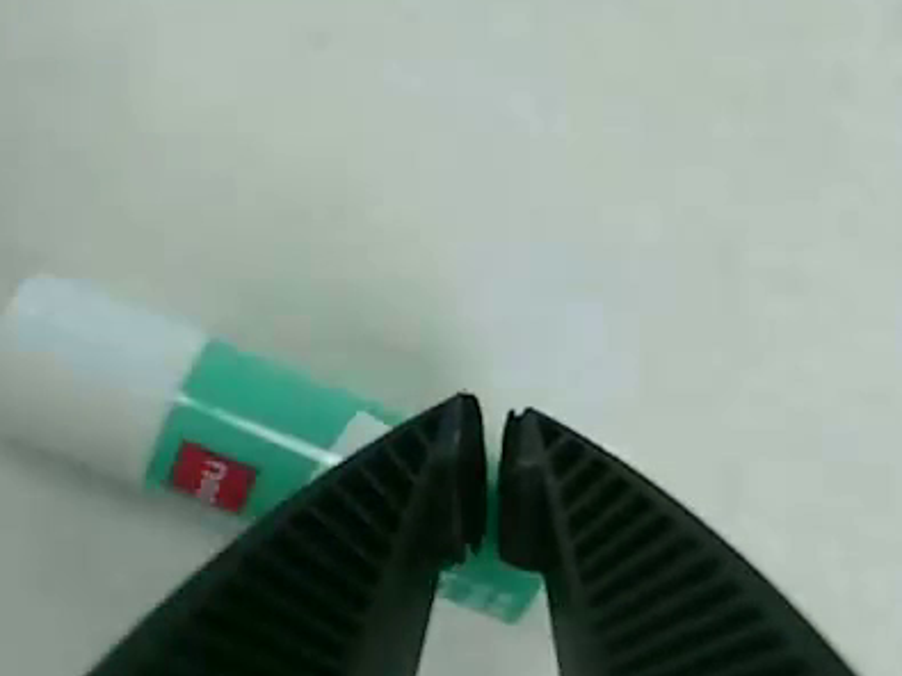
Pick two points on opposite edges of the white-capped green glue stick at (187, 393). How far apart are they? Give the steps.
Actual size ≈ 2.1 cm
Edges: (150, 486), (210, 337)
Apparent size = √((210 - 150)² + (486 - 337)²) = 161 px
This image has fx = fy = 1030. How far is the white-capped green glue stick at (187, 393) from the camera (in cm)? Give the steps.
Distance = focal length × actual size / apparent size = 1030 × 2.1 / 161 = 13.4 cm
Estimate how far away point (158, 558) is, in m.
0.152
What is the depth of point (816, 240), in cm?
15.9
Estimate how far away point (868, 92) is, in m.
0.158
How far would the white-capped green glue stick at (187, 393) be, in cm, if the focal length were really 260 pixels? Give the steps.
Distance = focal length × actual size / apparent size = 260 × 2.1 / 161 = 3.4 cm
